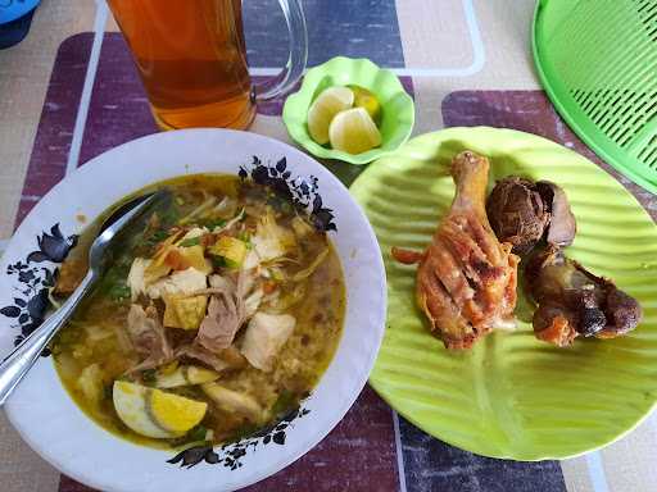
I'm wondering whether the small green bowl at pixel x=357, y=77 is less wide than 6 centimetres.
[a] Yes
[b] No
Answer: [b]
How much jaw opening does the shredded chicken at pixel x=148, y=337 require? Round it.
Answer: 2 centimetres
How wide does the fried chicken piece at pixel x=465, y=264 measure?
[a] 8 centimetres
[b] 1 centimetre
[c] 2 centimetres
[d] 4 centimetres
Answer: [a]
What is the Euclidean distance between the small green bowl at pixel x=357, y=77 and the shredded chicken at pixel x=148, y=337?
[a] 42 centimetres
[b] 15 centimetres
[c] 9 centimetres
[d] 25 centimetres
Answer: [d]
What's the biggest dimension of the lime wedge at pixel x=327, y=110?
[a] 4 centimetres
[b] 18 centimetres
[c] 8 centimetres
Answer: [a]
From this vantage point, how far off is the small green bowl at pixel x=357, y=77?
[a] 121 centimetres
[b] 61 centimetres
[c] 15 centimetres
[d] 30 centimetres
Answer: [b]
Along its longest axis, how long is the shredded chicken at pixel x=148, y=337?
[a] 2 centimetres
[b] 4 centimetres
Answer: [b]
